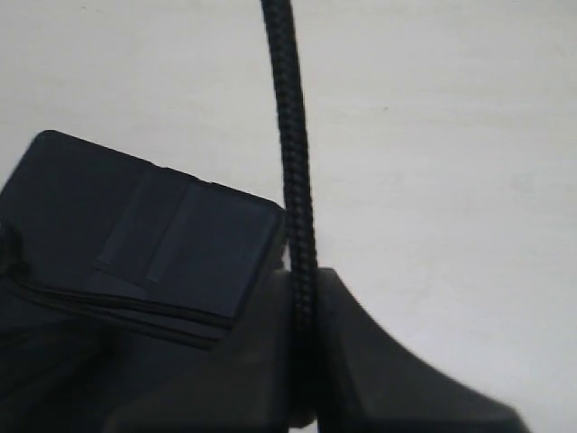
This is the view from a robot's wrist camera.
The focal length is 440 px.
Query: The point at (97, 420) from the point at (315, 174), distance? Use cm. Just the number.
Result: 23.5
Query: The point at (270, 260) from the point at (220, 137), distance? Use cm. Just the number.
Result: 14.3
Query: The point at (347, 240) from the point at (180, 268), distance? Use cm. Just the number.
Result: 13.3
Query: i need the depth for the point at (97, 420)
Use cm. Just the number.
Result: 27.0
